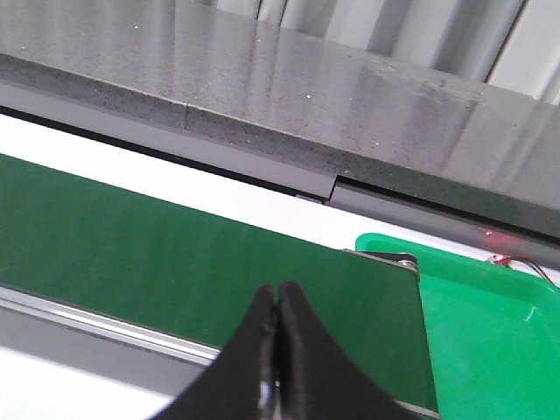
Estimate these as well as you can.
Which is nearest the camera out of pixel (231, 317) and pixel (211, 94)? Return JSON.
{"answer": "pixel (231, 317)"}
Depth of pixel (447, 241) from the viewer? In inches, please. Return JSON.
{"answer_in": 24.2}
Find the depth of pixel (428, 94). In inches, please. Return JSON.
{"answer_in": 34.7}
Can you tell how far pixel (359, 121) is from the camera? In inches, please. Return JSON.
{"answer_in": 26.2}
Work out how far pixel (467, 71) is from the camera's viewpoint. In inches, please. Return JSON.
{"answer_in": 42.8}
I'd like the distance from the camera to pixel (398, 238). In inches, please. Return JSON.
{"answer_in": 21.2}
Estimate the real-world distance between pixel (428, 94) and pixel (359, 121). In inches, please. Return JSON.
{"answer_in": 11.7}
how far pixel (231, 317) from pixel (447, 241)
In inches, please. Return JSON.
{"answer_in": 15.7}
